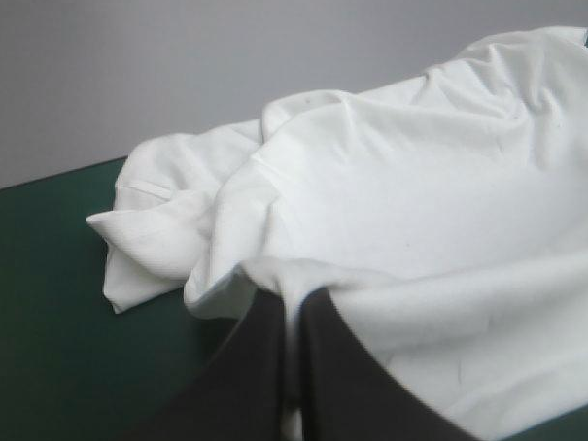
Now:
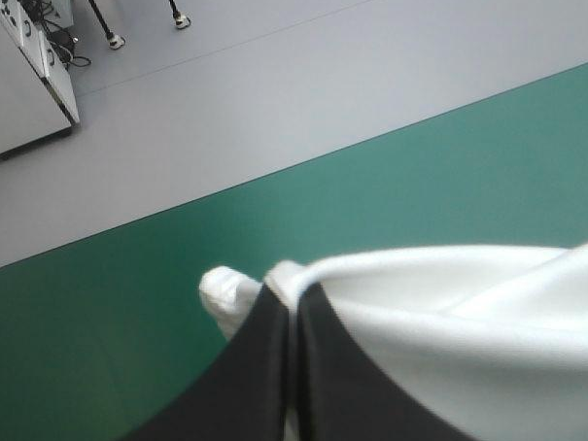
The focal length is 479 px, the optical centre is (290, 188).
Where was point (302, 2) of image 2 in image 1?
out of view
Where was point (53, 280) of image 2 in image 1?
out of view
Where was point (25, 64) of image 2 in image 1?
out of view
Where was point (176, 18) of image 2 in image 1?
out of view
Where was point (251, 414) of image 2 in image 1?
on the gripper
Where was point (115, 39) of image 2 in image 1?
out of view
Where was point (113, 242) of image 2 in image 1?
out of view
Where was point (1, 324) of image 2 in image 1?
out of view
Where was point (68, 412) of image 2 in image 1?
out of view
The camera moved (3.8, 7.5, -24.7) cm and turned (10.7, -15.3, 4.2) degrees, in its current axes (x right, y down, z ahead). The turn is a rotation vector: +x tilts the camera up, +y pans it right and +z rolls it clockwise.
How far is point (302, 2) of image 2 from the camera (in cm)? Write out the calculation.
Match in image 1: out of view, so can't triangulate
Estimated depth ≈ 242.9 cm
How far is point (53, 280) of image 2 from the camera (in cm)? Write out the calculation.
Match in image 1: out of view, so can't triangulate
Estimated depth ≈ 63.6 cm
